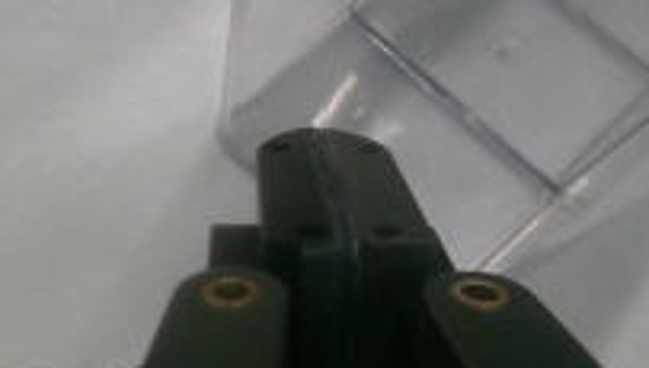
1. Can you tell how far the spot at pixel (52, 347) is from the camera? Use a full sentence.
From the lens, the spot at pixel (52, 347) is about 4.4 inches away.
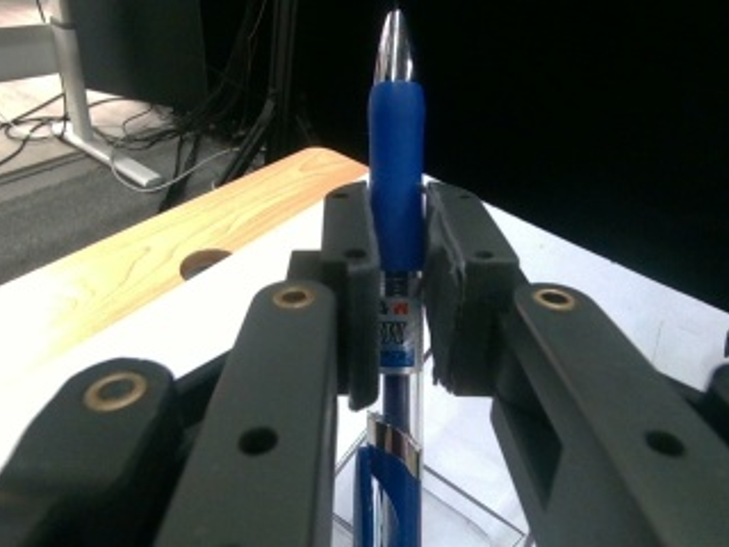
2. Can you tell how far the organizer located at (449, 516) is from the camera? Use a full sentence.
From the lens, the organizer located at (449, 516) is about 9.6 inches away.
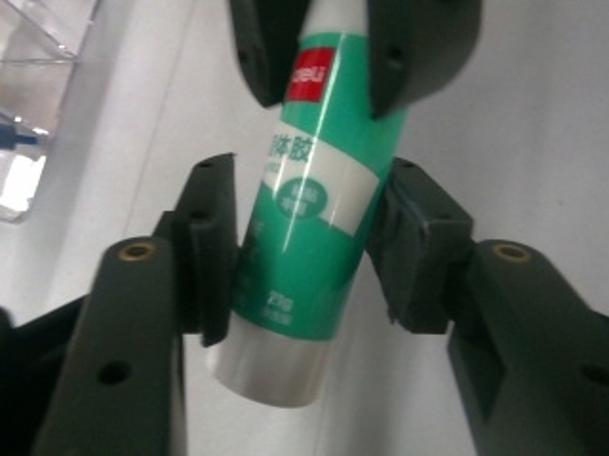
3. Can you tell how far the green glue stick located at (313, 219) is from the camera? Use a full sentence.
From the lens, the green glue stick located at (313, 219) is about 2.8 inches away.
